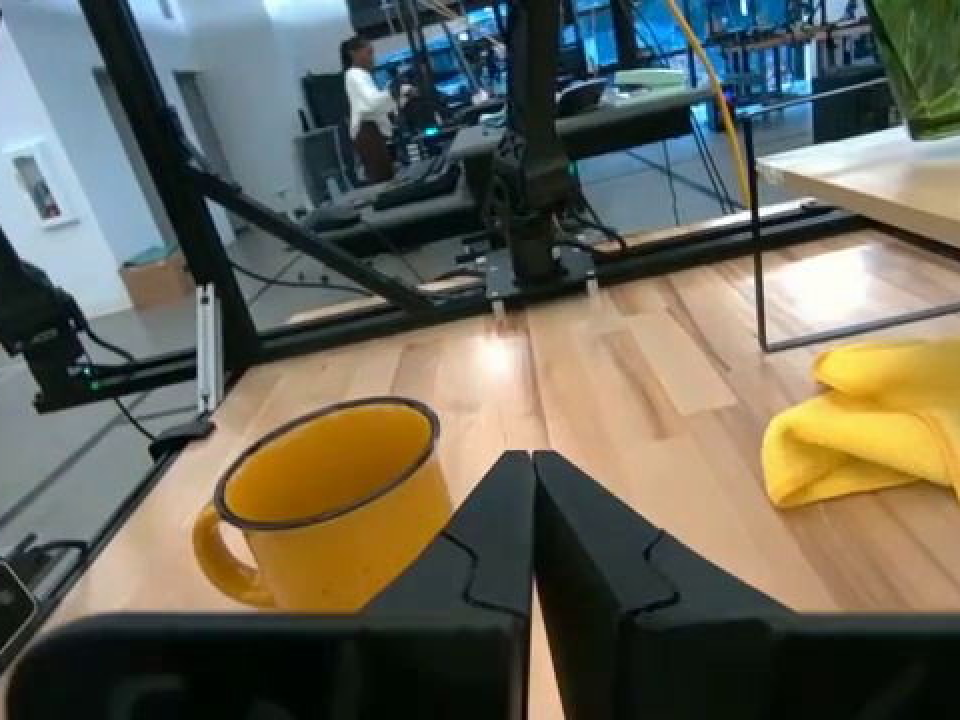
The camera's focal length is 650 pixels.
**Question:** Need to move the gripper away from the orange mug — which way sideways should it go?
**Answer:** right

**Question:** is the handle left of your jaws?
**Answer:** Yes

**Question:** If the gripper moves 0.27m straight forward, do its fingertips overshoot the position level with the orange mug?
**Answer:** Yes

